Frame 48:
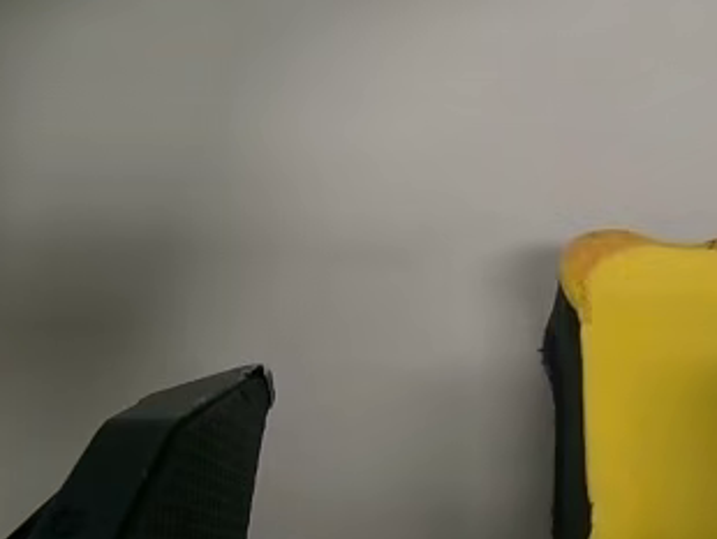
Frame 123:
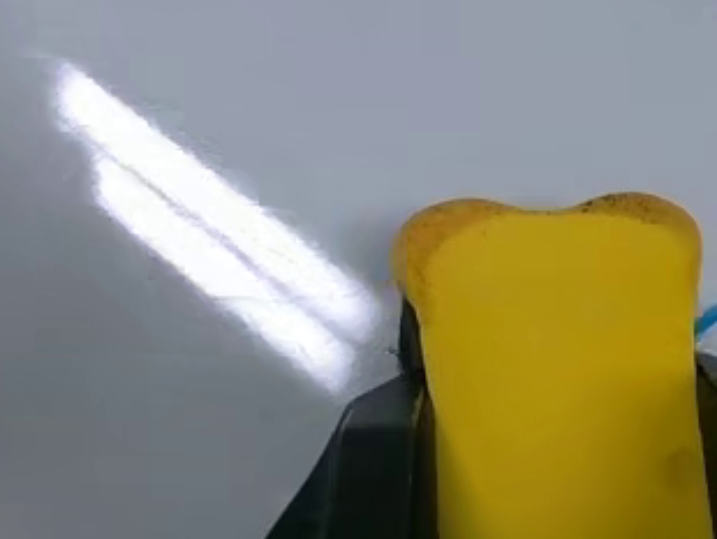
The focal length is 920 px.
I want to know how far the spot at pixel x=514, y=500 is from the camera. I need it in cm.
8.6 cm
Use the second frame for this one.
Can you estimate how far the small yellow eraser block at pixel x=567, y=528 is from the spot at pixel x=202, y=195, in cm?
8.0 cm
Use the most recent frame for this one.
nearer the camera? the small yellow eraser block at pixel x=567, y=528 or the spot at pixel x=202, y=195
The small yellow eraser block at pixel x=567, y=528
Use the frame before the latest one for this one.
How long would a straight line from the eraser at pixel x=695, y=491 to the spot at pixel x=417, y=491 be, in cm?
3.9 cm
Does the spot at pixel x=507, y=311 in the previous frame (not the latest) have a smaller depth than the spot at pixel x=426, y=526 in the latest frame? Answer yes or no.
No
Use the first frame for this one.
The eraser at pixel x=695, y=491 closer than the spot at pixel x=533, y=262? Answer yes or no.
Yes
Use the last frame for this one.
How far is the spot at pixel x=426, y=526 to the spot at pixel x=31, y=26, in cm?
11.1 cm
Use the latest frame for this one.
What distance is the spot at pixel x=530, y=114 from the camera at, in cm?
14.1 cm
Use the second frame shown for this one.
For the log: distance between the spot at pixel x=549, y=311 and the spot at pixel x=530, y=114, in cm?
5.4 cm
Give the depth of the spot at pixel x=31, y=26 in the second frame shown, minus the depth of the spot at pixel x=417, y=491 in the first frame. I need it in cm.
2.4 cm
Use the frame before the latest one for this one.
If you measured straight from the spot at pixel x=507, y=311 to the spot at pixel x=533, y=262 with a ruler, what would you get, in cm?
0.9 cm
